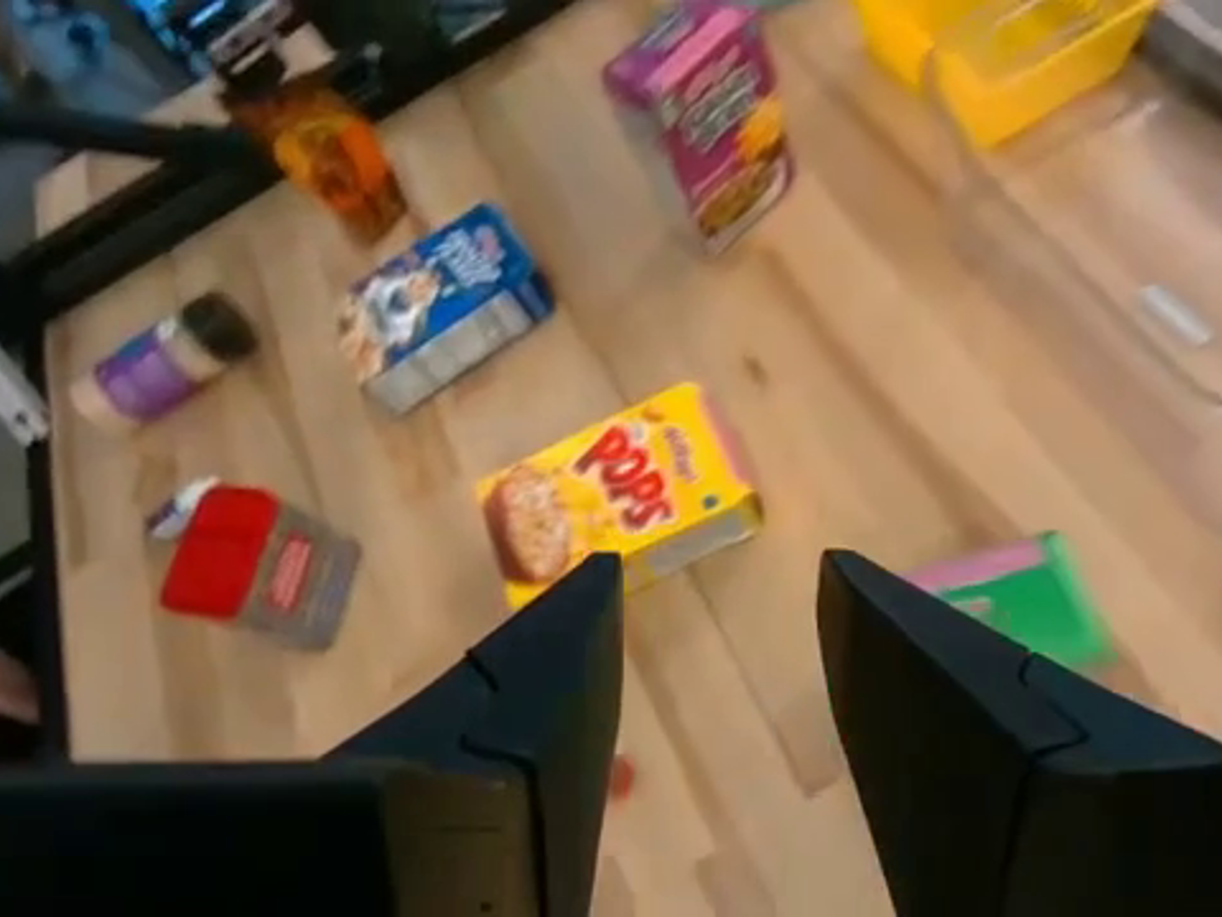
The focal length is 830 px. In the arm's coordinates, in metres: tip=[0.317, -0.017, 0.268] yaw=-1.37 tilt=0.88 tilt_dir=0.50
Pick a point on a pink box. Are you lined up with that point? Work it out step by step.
Pink box: pixel (691, 80)
Spot straight below the gripper: (908, 787)
Gap right in the picture: about -0.053 m
Gap up in the picture: about 0.307 m
Picture right, in the arm's axes = (cos(yaw), sin(yaw)) = (cos(-1.37), sin(-1.37)) = (0.199, -0.980)
Picture up, in the arm's axes = (-sin(yaw), cos(yaw)) = (0.980, 0.199)
Move = gap right * picture right + gap up * picture up = -0.053 * (0.199, -0.980) + 0.307 * (0.980, 0.199) = (0.290, 0.113) m
Target = tip + move = (0.317, -0.017) + (0.290, 0.113) = (0.607, 0.096) m
Length of the move = sqrt(0.290^2 + 0.113^2) = 0.311 m
Lined up (within 0.02 m)? 0.311 >= 0.02, so no
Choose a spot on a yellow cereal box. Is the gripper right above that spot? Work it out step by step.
Yellow cereal box: pixel (640, 487)
Spot straight below the gripper: (908, 787)
Gap right in the picture: about -0.103 m
Gap up in the picture: about 0.132 m
Picture right, in the arm's axes = (cos(yaw), sin(yaw)) = (cos(-1.37), sin(-1.37)) = (0.199, -0.980)
Picture up, in the arm's axes = (-sin(yaw), cos(yaw)) = (0.980, 0.199)
Move = gap right * picture right + gap up * picture up = -0.103 * (0.199, -0.980) + 0.132 * (0.980, 0.199) = (0.109, 0.127) m
Target = tip + move = (0.317, -0.017) + (0.109, 0.127) = (0.426, 0.110) m
Length of the move = sqrt(0.109^2 + 0.127^2) = 0.167 m
Lined up (within 0.02 m)? 0.167 >= 0.02, so no
